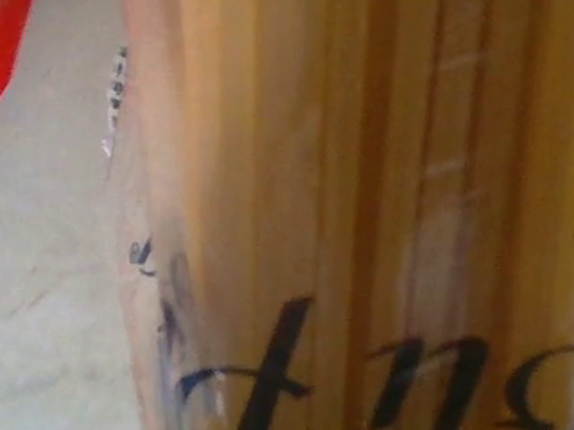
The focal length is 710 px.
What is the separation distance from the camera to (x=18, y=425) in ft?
0.843

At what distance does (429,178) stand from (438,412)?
18 mm

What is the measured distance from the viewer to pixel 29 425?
25.5 cm

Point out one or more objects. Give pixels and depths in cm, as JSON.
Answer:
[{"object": "tan pack", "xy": [413, 239], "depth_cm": 5.0}]

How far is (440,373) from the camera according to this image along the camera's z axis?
5.2 centimetres

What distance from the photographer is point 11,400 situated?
10.09 inches

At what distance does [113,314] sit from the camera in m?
0.238

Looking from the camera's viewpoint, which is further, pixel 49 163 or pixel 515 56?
pixel 49 163

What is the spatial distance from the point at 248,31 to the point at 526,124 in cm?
2.1

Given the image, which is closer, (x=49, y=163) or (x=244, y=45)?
(x=244, y=45)

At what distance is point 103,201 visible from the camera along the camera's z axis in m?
0.234

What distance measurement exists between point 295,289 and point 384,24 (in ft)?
0.065

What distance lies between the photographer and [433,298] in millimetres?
51

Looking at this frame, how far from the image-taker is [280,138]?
50 millimetres

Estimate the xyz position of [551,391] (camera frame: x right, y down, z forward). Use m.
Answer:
(0.020, 0.013, 0.052)

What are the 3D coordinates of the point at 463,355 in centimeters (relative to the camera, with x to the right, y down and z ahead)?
(1.3, 1.0, 5.1)
